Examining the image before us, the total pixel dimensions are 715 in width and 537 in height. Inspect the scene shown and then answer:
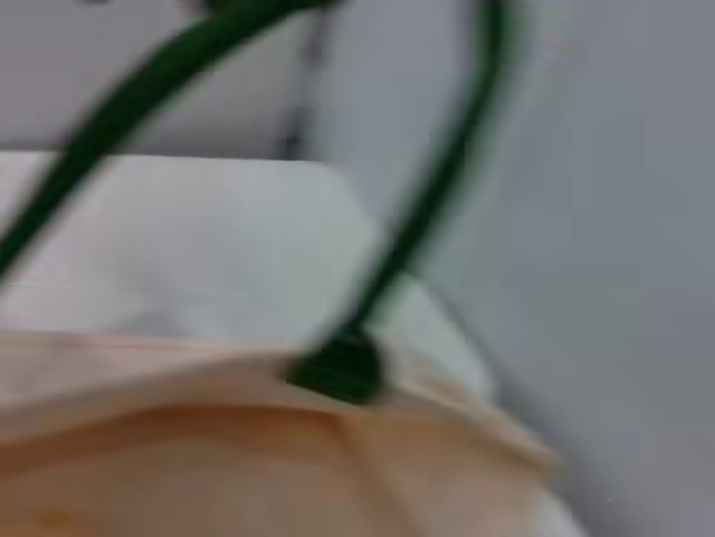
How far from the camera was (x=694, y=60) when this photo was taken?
348 mm

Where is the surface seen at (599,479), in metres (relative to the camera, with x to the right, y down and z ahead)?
(0.144, 0.128, 0.419)

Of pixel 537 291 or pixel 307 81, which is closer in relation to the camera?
pixel 537 291

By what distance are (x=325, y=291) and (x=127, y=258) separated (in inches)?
5.54

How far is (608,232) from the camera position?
0.405 m

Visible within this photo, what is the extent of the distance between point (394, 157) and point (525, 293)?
16.1 cm

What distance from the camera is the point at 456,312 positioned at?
1.685 feet

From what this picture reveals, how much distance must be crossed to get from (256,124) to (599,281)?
14.50 inches

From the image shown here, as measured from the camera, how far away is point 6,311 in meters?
0.412

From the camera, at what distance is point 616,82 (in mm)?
386

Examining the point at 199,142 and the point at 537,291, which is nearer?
the point at 537,291

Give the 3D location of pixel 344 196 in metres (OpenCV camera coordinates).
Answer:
(-0.019, -0.067, 0.610)

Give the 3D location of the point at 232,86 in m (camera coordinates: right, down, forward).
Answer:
(-0.119, -0.165, 0.613)

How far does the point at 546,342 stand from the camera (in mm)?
448

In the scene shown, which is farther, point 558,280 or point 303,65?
point 303,65

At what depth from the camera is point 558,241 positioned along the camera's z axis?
438 millimetres

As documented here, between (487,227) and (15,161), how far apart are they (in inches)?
14.76

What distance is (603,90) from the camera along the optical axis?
1.290 ft

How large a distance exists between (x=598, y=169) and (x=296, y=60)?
0.325 m

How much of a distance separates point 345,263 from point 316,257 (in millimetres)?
23

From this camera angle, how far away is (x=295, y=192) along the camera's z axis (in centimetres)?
60.2
